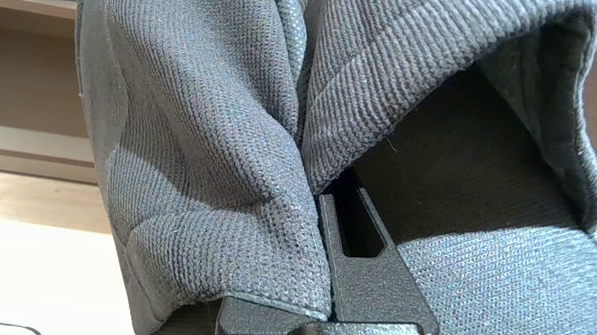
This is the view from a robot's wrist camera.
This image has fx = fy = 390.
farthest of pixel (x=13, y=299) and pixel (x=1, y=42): Pixel (x=1, y=42).
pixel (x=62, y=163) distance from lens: 814 millimeters.
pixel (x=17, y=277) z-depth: 685 millimeters.
